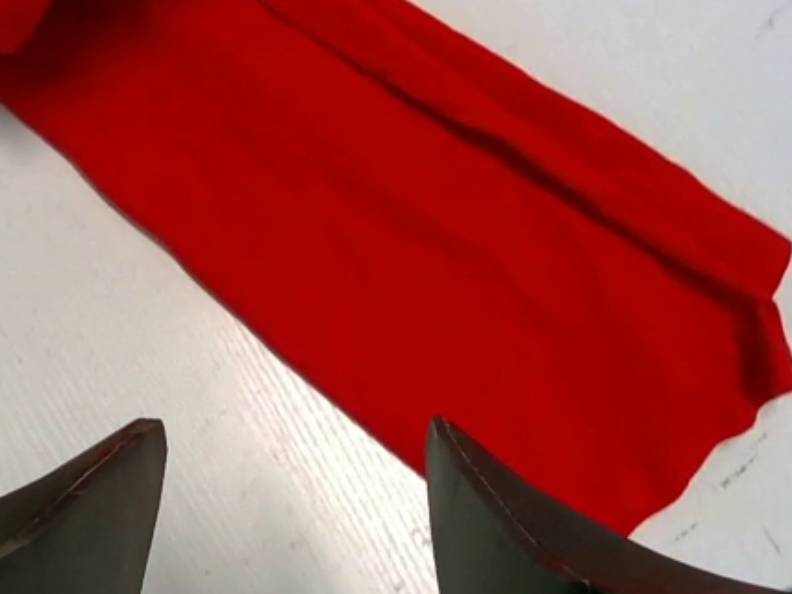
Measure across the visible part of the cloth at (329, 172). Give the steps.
True size ≈ 17.3 cm
Endpoints: (237, 314), (429, 18)
Apparent size = sqrt((429 - 237)^2 + (314 - 18)^2) = 353 px
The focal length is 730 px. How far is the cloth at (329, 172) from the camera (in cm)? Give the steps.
Depth = focal length * true size / apparent size = 730 * 17.3 / 353 = 35.8 cm
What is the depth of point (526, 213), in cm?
33.6
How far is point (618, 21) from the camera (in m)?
0.371
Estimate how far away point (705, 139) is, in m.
0.358
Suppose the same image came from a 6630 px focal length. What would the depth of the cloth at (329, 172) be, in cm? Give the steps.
Depth = focal length * true size / apparent size = 6630 * 17.3 / 353 = 324.9 cm
